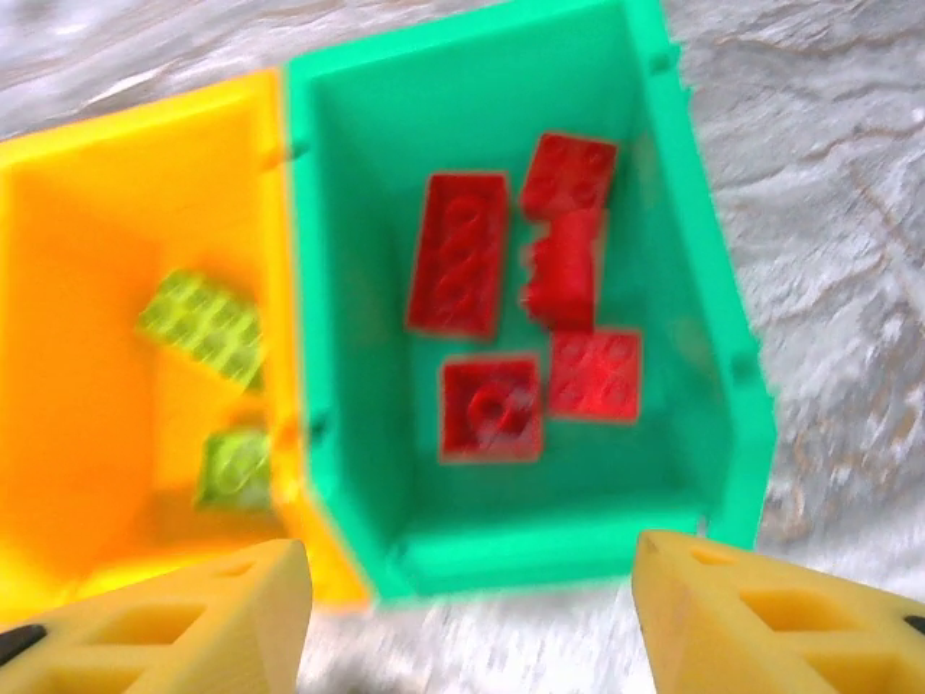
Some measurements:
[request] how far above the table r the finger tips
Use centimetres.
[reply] 13.0 cm
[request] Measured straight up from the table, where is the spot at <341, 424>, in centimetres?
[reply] 7.7 cm
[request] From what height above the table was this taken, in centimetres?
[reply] 22.7 cm
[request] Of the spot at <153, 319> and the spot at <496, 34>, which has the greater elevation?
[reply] The spot at <496, 34>
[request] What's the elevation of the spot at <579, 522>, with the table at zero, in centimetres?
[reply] 4.5 cm
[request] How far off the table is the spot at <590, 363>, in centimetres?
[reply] 1.7 cm
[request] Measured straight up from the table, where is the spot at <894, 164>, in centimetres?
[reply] 0.0 cm
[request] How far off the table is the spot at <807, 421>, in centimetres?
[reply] 0.0 cm
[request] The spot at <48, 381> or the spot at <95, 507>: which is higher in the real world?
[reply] The spot at <48, 381>
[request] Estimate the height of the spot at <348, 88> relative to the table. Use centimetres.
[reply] 7.2 cm
